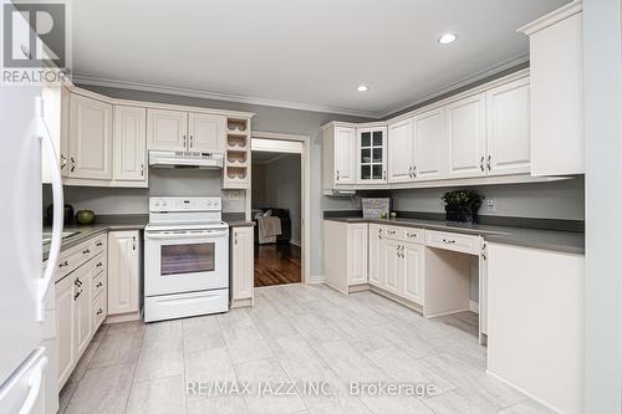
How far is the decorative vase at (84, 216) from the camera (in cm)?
317.0
